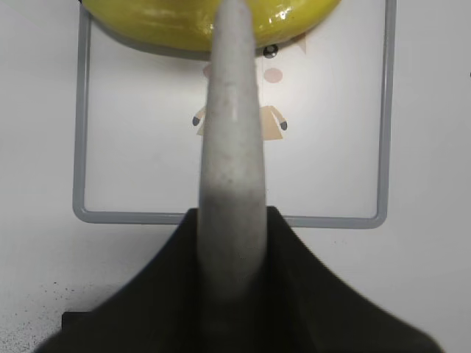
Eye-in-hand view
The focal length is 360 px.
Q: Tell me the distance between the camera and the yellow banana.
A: 227 millimetres
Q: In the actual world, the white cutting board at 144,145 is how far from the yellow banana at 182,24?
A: 86 millimetres
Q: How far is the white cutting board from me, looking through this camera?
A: 256 millimetres
